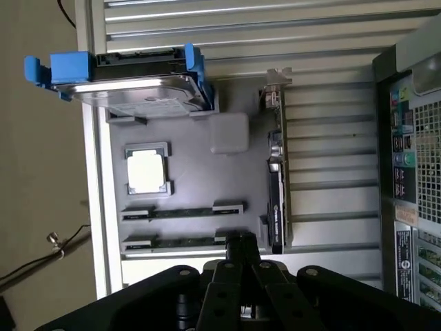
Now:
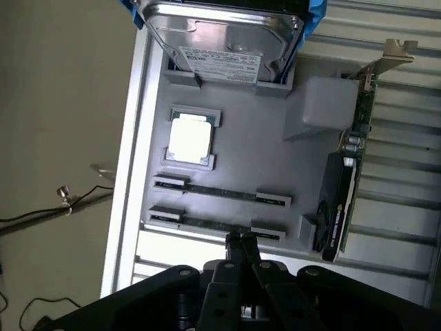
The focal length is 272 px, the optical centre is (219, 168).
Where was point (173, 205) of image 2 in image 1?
[147, 232]
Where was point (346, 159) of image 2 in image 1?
[272, 165]
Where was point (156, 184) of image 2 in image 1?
[124, 218]
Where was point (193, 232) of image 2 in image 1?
[169, 252]
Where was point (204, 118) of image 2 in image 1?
[154, 151]
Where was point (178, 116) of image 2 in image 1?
[131, 155]
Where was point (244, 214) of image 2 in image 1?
[208, 227]
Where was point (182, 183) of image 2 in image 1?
[147, 212]
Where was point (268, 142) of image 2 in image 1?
[214, 160]
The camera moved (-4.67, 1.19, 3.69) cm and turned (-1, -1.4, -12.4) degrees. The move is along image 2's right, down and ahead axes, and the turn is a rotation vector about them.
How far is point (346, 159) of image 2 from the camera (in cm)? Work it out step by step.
Match in image 1: (272, 165)
Lens distortion: small
Corrected for the turn = (272, 165) rotated by (1, 1.4, 12.4) degrees = (279, 172)
Disparity in x = 279 - 346 = -67 px
Pixels from centre = 279 - 219 = 60 px
Depth = (focal length * move right - pixels from centre * move ahead) / disparity = (272 * (-4.67) - 60 * 3.69) / (-67) = (-1270.24 - 221.4) / (-67) = -1491.64 / (-67) = 22.3 cm
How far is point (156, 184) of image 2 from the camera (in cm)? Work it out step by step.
Match in image 1: (124, 218)
Lens distortion: small
Corrected for the turn = (124, 218) rotated by (1, 1.4, 12.4) degrees = (124, 192)
Disparity in x = 124 - 156 = -32 px
Pixels from centre = 124 - 219 = -95 px
Depth = (focal length * move right - pixels from centre * move ahead) / disparity = (272 * (-4.67) - (-95) * 3.69) / (-32) = (-1270.24 - (-350.55)) / (-32) = -919.69 / (-32) = 28.7 cm
